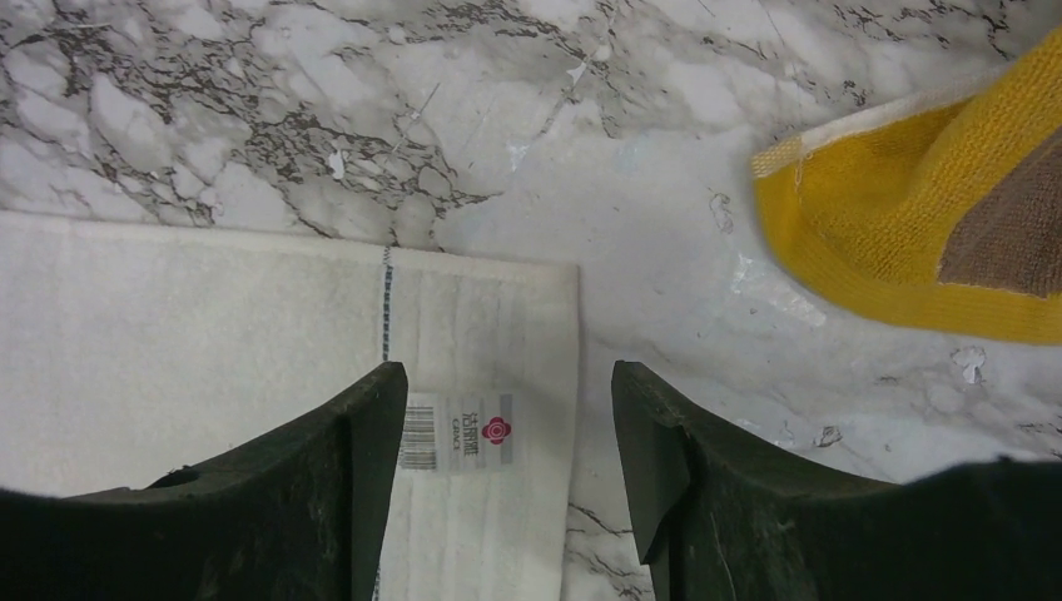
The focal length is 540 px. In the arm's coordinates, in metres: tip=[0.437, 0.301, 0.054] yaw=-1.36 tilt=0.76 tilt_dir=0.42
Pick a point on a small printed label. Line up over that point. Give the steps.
Small printed label: pixel (458, 432)
Spot straight below the gripper: (533, 345)
Offset right in the picture ~ -0.025 m
Offset up in the picture ~ -0.030 m
Picture right, in the arm's axes = (cos(yaw), sin(yaw)) = (cos(-1.36), sin(-1.36)) = (0.209, -0.978)
Picture up, in the arm's axes = (-sin(yaw), cos(yaw)) = (0.978, 0.209)
Move = offset right * picture right + offset up * picture up = -0.025 * (0.209, -0.978) + (-0.030) * (0.978, 0.209) = (-0.035, 0.018) m
New position = tip + move = (0.437, 0.301) + (-0.035, 0.018) = (0.402, 0.319) m
Length of the move = sqrt((-0.035)**2 + 0.018**2) = 0.039 m
Already lined up (within 0.02 m)? 0.039 >= 0.02, so no
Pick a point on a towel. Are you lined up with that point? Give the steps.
Towel: pixel (185, 334)
Spot straight below the gripper: (533, 345)
Offset right in the picture ~ -0.136 m
Offset up in the picture ~ -0.002 m
Picture right, in the arm's axes = (cos(yaw), sin(yaw)) = (cos(-1.36), sin(-1.36)) = (0.209, -0.978)
Picture up, in the arm's axes = (-sin(yaw), cos(yaw)) = (0.978, 0.209)
Move = offset right * picture right + offset up * picture up = -0.136 * (0.209, -0.978) + (-0.002) * (0.978, 0.209) = (-0.030, 0.133) m
New position = tip + move = (0.437, 0.301) + (-0.030, 0.133) = (0.407, 0.434) m
Length of the move = sqrt((-0.030)**2 + 0.133**2) = 0.136 m
Lined up (within 0.02 m)? 0.136 >= 0.02, so no
